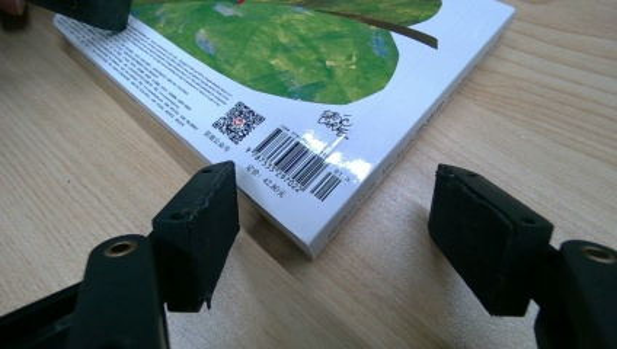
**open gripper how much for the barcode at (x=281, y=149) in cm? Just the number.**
1

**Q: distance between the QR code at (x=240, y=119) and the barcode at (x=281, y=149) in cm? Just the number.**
2

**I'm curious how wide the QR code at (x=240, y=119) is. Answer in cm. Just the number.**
1

